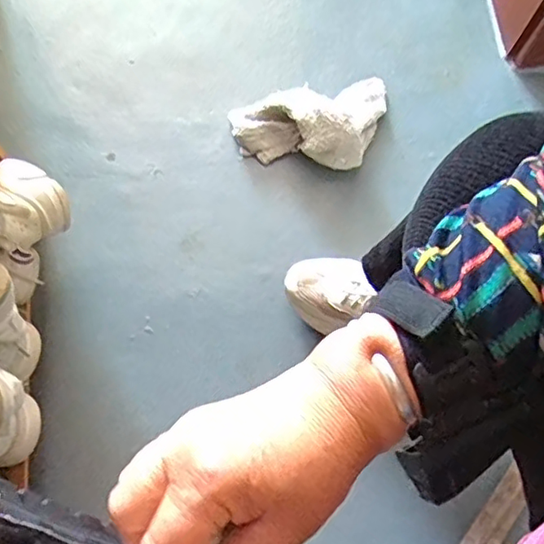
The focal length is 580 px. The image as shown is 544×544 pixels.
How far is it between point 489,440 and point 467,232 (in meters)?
0.106

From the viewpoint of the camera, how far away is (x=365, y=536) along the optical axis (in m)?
0.733

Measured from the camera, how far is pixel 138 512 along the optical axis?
0.260 meters

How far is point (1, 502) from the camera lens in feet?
0.820

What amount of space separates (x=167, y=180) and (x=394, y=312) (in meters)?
0.622

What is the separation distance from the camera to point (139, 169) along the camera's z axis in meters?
0.852

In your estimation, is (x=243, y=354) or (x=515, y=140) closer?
(x=515, y=140)

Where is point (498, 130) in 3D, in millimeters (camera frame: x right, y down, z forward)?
(142, -89, 366)

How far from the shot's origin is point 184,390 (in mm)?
762

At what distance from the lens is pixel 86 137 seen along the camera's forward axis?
0.866 metres

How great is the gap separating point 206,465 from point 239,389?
1.710 feet

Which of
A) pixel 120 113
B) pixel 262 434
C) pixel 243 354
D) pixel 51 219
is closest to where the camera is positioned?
pixel 262 434

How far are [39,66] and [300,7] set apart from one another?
1.357 ft

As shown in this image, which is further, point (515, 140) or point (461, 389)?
point (515, 140)

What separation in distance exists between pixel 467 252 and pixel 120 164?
670 mm

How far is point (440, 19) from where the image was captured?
918 mm

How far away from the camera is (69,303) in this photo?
78.6 cm

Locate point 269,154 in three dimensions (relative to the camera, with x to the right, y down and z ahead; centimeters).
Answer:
(-0.3, -17.1, 84.7)

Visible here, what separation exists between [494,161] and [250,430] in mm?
220

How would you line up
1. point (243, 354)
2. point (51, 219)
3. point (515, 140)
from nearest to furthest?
point (515, 140), point (51, 219), point (243, 354)

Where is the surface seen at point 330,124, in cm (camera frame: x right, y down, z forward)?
(7.9, -20.0, 79.0)

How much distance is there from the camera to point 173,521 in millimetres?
246

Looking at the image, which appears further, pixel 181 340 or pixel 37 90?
pixel 37 90
